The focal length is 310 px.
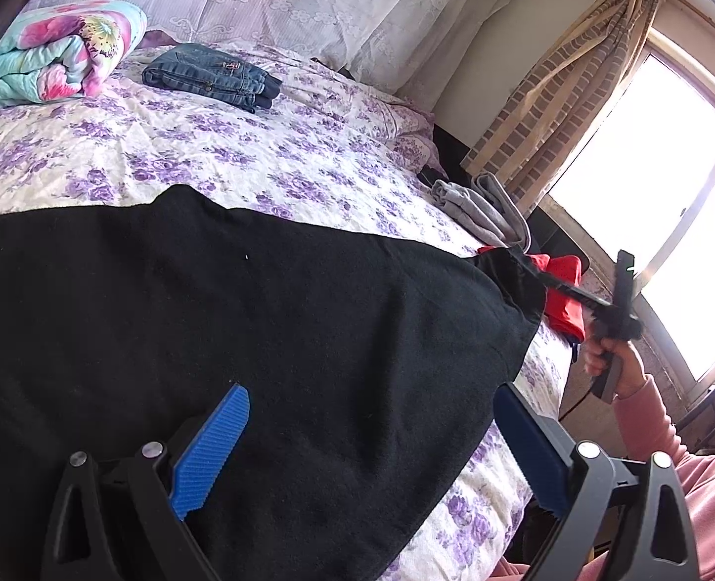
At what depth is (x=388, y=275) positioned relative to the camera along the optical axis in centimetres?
26.2

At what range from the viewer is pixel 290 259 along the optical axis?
0.204 m

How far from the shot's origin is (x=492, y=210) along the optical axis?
0.643m

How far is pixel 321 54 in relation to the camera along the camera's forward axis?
2.104 feet

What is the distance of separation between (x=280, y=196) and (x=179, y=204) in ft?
0.406

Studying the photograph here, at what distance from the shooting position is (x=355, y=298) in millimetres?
215

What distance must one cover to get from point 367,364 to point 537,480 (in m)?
0.120

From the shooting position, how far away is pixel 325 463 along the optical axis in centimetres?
11.6

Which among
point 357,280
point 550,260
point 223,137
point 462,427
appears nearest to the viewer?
point 462,427

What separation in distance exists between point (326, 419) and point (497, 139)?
94.8 centimetres

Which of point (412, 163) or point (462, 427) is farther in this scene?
point (412, 163)

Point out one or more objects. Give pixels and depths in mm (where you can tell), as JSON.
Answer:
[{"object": "black fleece pants", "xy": [234, 324], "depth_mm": 142}, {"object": "rolled flower-print quilt", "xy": [61, 52]}]

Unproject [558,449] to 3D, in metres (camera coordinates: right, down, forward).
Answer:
(0.055, 0.044, 0.062)

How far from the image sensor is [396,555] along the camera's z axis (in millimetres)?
97

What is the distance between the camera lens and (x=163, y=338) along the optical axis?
0.362ft

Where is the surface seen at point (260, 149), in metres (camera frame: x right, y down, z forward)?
(-0.123, -0.178, 0.340)

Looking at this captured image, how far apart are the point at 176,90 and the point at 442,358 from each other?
1.798 feet

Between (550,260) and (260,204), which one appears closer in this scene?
(260,204)
